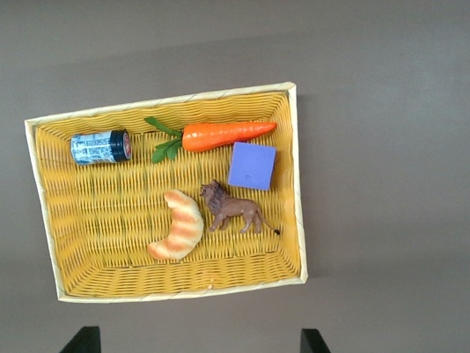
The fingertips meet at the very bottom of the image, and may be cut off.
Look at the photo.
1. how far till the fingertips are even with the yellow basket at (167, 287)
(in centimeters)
35.7
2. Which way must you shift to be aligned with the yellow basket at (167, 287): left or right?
left
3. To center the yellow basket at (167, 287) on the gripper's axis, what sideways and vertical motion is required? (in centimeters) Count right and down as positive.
-7.7, 9.8
